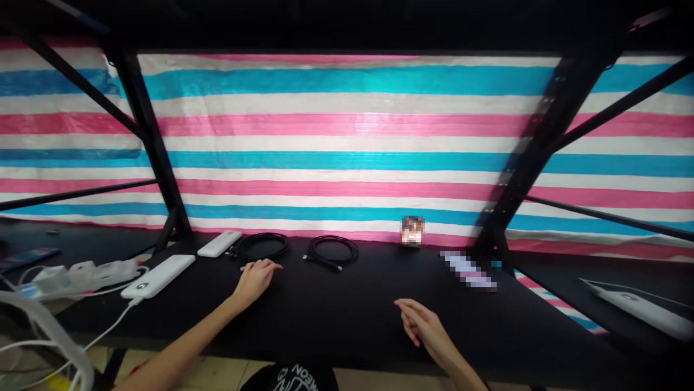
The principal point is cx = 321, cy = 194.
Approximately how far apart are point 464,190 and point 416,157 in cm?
23.2

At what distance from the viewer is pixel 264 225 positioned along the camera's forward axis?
0.658 meters

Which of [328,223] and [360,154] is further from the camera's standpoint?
[328,223]

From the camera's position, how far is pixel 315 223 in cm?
64.3

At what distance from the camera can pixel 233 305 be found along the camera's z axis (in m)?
0.323

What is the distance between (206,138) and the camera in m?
0.526

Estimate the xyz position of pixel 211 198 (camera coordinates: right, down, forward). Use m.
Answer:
(-0.404, 0.019, 0.623)

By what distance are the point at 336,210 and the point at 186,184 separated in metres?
0.558

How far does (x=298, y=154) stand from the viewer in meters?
0.534

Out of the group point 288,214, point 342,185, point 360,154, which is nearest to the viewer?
point 360,154

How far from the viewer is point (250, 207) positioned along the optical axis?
633 mm

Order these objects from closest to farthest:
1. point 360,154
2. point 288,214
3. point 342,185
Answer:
point 360,154 → point 342,185 → point 288,214

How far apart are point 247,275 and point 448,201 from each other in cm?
67.8

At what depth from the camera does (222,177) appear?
59.0 centimetres

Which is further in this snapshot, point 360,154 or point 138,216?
point 138,216

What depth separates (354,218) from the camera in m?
0.638

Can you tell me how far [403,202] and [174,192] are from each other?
2.673 ft

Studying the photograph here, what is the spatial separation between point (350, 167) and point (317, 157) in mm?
114

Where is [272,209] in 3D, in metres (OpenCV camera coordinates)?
(-0.185, 0.072, 0.636)

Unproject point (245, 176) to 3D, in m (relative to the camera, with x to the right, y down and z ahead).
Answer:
(-0.259, -0.085, 0.577)

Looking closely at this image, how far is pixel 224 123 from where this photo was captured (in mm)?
491

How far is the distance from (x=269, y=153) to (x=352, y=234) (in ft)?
1.578

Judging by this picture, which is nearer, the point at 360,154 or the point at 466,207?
the point at 360,154
